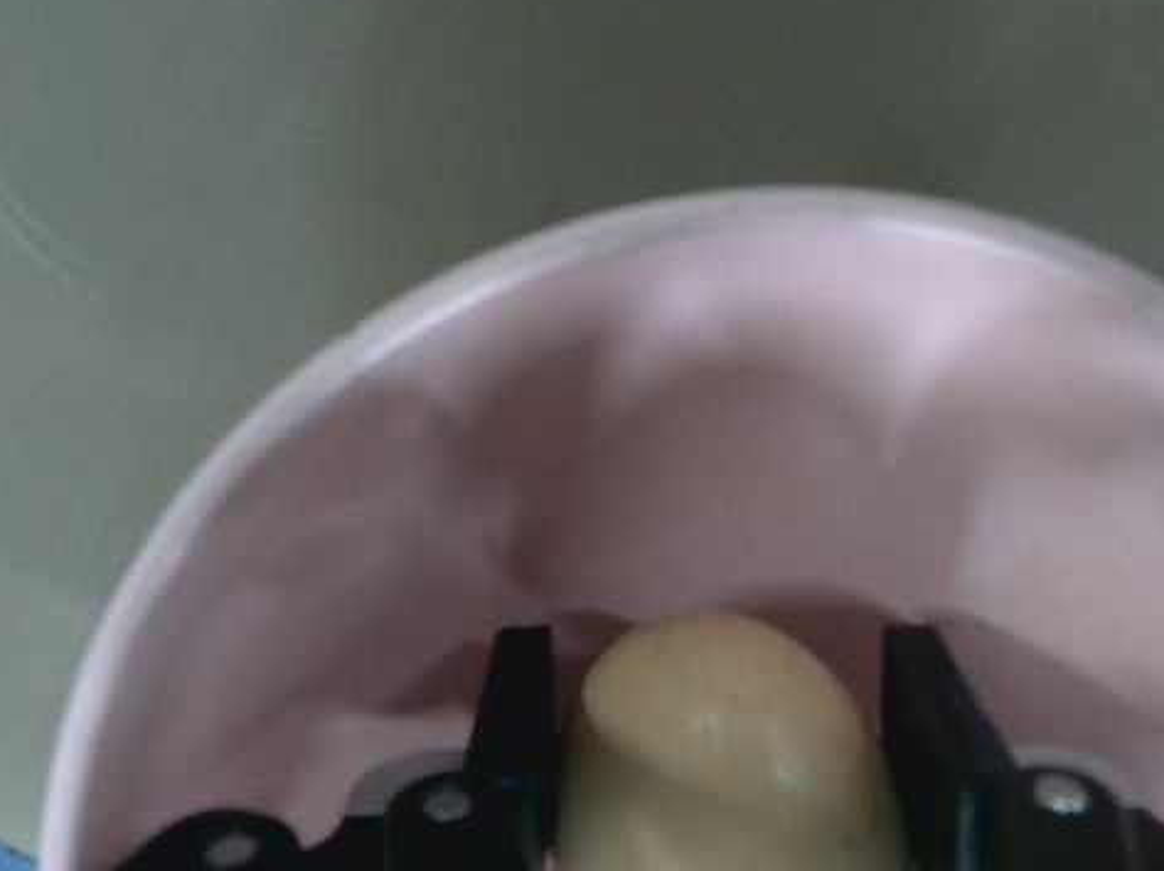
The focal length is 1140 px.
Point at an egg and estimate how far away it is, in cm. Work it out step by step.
Pixel: (722, 754)
Edge pixels: (567, 741), (874, 741)
Size in the image = 874 − 567 = 307 px
Physical size ≈ 3.5 cm
Depth = focal length × physical size ÷ size in the image = 1140 × 3.5 ÷ 307 = 13.0 cm
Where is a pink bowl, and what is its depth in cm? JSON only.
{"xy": [835, 414], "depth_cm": 14.2}
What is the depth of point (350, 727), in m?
0.139
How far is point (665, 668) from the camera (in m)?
0.128
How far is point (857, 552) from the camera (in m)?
0.150
